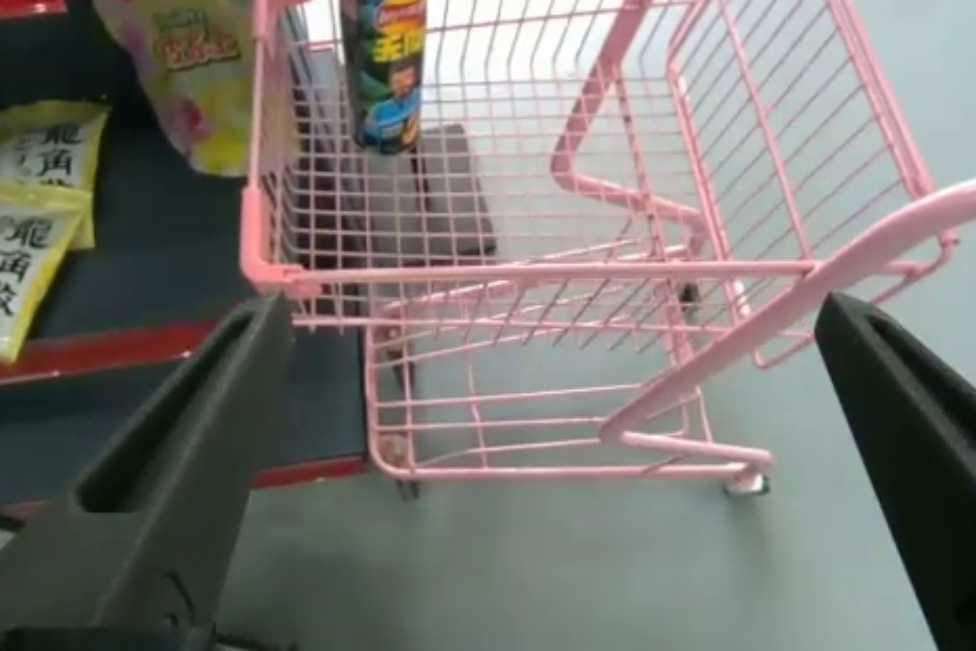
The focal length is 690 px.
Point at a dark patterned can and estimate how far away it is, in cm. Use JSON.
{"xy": [382, 3], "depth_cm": 48.9}
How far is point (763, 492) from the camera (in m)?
1.123
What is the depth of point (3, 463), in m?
1.002
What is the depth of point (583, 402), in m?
1.169
